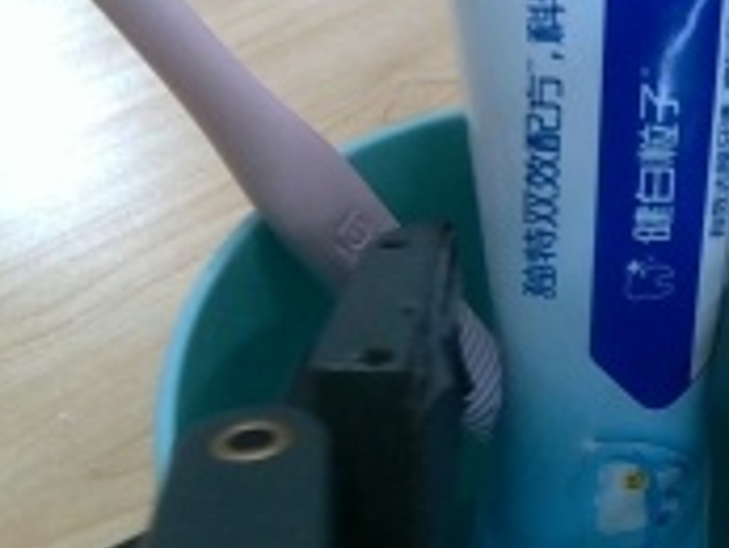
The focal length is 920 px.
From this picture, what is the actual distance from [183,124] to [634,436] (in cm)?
21.0

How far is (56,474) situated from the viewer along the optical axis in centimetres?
20.7

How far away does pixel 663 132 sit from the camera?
0.080 meters

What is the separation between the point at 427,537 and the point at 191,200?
19.4 centimetres

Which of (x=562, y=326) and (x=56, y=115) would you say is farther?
(x=56, y=115)

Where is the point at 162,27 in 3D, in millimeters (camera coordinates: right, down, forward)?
(-19, -23, 93)

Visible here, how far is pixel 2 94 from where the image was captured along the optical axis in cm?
29.2

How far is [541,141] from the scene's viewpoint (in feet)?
0.269

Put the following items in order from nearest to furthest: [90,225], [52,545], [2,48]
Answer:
1. [52,545]
2. [90,225]
3. [2,48]

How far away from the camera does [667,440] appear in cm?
8.9

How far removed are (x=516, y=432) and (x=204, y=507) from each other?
41 millimetres

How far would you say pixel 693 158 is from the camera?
0.273ft

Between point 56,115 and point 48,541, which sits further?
point 56,115

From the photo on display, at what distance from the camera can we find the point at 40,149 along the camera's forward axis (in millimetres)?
276

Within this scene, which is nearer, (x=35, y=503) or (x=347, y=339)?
(x=347, y=339)

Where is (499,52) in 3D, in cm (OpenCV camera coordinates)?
(1.2, -2.0, 8.2)

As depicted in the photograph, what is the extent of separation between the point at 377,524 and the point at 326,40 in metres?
0.247

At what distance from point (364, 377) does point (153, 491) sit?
0.458 ft

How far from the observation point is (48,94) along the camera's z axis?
0.956ft

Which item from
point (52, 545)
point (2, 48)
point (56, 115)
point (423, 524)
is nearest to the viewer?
point (423, 524)

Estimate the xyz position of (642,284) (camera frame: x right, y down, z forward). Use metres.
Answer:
(0.028, 0.001, 0.089)

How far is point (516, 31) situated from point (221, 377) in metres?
0.048

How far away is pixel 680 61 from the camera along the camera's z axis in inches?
3.04
